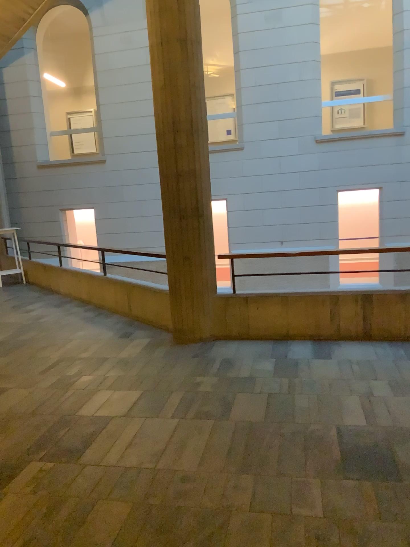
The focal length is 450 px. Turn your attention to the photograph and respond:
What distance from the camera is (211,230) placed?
16.3 feet

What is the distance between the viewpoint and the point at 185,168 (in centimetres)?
466

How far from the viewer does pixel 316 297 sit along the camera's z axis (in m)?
4.82

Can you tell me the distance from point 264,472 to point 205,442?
1.61 ft

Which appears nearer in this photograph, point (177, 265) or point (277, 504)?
point (277, 504)

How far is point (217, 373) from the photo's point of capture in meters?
3.99

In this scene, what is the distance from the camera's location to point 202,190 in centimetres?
480

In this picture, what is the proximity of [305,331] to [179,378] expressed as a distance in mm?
1552

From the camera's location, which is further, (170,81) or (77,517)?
(170,81)

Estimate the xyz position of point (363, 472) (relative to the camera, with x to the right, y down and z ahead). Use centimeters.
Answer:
(86, 111, 246)

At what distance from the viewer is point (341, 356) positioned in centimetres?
418

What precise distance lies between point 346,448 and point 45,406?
88.4 inches

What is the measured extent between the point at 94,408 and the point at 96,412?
0.08 m

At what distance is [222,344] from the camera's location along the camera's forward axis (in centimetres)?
484

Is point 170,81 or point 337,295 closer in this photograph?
point 170,81

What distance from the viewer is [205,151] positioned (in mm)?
4840

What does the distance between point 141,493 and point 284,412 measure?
3.97ft

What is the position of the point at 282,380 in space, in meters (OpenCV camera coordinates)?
(0.64, 0.93, 3.75)

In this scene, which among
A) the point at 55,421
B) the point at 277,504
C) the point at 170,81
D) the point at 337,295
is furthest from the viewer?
the point at 337,295

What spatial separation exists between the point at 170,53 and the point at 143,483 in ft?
12.5

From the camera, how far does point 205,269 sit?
489 centimetres

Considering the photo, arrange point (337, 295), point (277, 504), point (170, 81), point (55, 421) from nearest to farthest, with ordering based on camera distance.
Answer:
point (277, 504)
point (55, 421)
point (170, 81)
point (337, 295)

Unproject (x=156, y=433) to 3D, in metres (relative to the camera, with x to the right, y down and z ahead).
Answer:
(-0.32, 1.11, 3.02)
